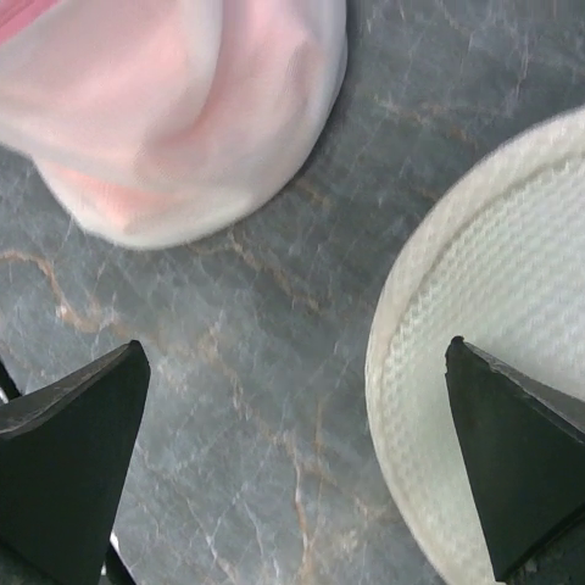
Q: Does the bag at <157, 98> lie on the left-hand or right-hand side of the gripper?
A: Left
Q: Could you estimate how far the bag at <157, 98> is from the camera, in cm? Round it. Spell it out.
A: Eighteen centimetres
